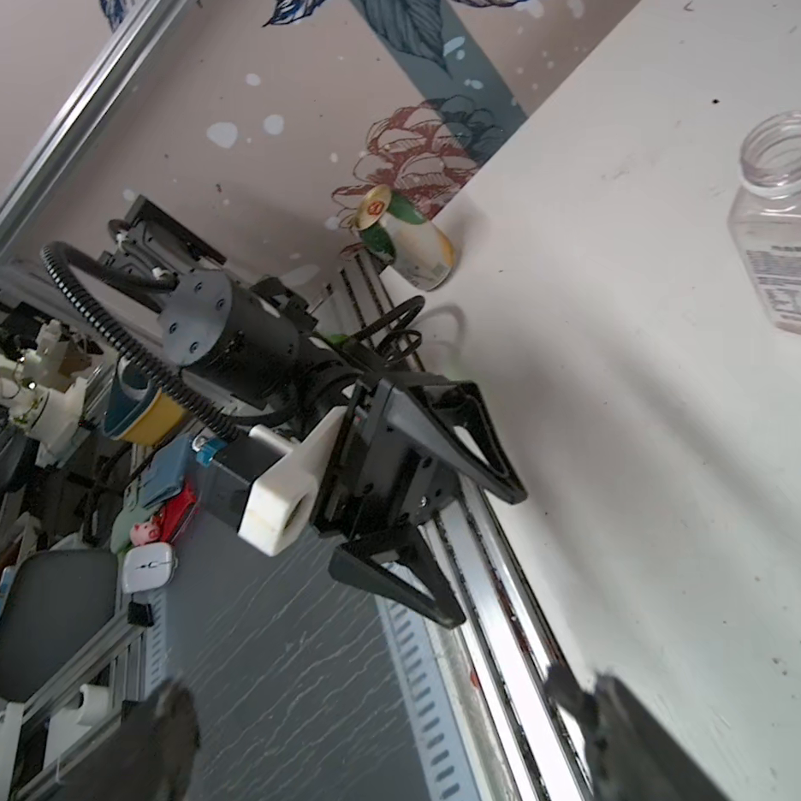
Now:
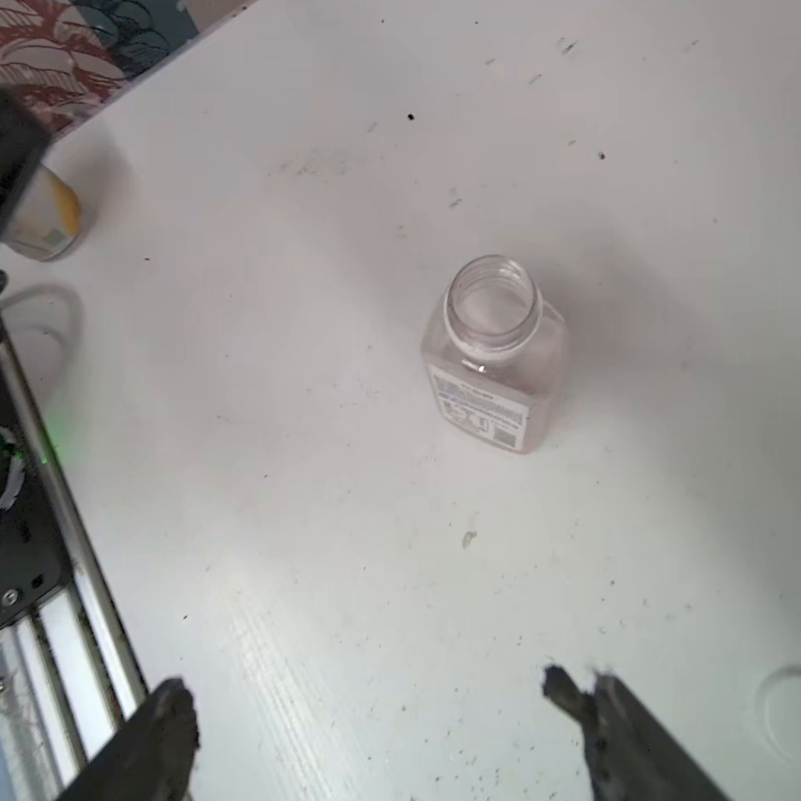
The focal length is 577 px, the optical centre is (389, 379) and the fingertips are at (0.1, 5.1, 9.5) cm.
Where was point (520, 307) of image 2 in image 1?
out of view
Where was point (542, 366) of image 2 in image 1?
out of view
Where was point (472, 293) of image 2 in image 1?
[765, 150]
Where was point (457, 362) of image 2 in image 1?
[761, 218]
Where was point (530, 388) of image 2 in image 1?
out of view
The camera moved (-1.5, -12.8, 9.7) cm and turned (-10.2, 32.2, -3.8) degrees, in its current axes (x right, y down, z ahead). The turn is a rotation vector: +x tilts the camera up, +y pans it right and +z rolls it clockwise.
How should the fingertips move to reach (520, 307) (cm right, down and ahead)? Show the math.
Same point in image 1: out of view, so can't triangulate
Estimated depth ≈ 22.9 cm
Right of the camera ≈ 5.2 cm
Down from the camera ≈ -2.6 cm
Offset = (right, down, depth) - fingertips = (5.2, -2.6, 22.9) - (0.1, 5.1, 9.5) = (5.1, -7.7, 13.4) cm
Between the fingers? no
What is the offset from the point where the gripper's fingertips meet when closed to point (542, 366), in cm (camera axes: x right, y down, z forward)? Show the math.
Same point in image 1: out of view, so can't triangulate
Estimated depth ≈ 25.1 cm
Right of the camera = (x - centre x) × depth / focal length = (542 - 389) × 25.1 / 577 = 6.7 cm
Down from the camera = (y - centre y) × depth / focal length = (366 - 379) × 25.1 / 577 = -0.6 cm
Offset = (right, down, depth) - fingertips = (6.7, -0.6, 25.1) - (0.1, 5.1, 9.5) = (6.6, -5.7, 15.6) cm
Between the fingers? no
